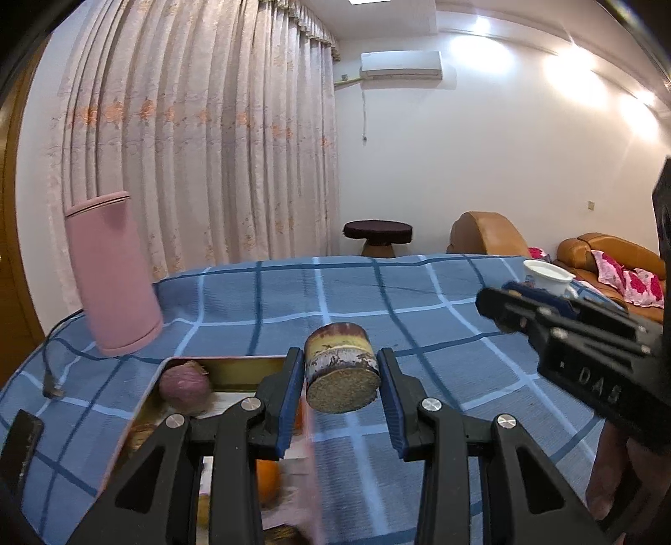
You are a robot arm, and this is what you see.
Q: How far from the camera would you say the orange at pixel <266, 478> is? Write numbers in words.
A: thirteen centimetres
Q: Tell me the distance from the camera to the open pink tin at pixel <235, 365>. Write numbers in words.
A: twenty-three centimetres
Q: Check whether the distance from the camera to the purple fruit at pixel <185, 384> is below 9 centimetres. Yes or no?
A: no
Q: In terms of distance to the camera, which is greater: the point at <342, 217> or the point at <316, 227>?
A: the point at <342, 217>
